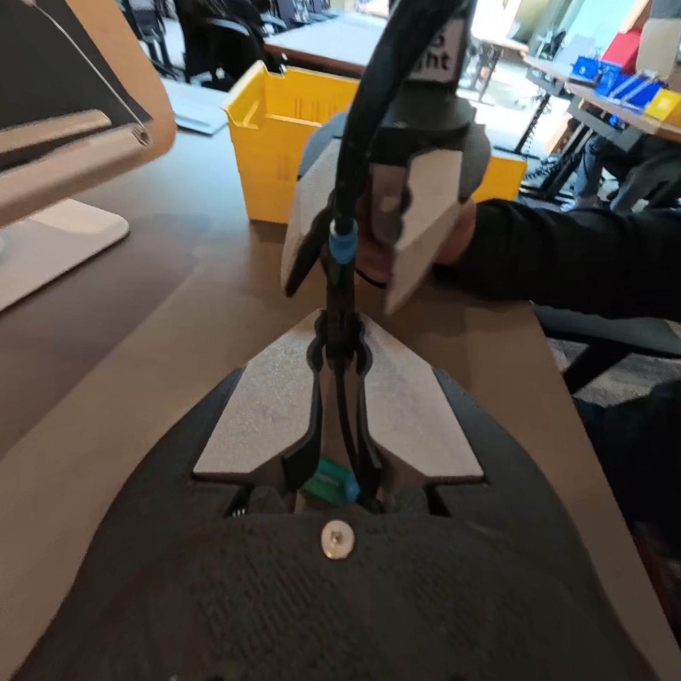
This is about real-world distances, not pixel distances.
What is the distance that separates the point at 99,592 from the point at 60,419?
16.9 centimetres

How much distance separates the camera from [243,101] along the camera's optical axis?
0.282 m

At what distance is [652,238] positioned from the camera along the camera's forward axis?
0.273m

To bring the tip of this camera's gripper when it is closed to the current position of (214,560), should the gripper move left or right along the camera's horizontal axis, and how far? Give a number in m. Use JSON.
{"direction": "left", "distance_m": 0.020}

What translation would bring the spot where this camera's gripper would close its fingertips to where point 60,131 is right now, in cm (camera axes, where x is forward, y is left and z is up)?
(2.2, 17.1, 11.3)

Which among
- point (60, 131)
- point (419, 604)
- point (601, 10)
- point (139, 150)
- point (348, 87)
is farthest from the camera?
point (601, 10)

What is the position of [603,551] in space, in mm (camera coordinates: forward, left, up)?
(165, -152, -122)

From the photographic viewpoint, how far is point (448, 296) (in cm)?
29.2

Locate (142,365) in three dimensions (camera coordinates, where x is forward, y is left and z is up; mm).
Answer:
(193, 134, -17)

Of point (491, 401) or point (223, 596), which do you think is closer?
point (223, 596)

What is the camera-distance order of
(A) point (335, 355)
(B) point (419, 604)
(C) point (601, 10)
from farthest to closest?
1. (C) point (601, 10)
2. (A) point (335, 355)
3. (B) point (419, 604)

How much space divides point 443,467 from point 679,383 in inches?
17.94

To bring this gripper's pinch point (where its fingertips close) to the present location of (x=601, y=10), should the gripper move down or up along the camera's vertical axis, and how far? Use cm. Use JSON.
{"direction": "up", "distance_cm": 411.6}

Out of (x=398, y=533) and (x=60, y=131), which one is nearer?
(x=398, y=533)

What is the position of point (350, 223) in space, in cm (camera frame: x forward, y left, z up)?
(9.4, -0.3, 3.9)

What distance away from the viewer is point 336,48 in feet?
4.769

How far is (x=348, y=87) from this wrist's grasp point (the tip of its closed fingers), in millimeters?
397

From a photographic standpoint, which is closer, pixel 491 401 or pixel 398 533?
pixel 398 533

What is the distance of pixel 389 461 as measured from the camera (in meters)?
0.068

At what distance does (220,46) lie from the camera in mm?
1489

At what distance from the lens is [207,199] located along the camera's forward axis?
0.335 metres

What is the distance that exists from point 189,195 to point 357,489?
360 millimetres

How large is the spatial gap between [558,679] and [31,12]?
0.344 meters

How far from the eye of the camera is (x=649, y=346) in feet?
1.281

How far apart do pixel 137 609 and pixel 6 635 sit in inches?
5.73

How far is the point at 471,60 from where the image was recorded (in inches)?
173.99

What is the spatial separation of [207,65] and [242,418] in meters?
2.292
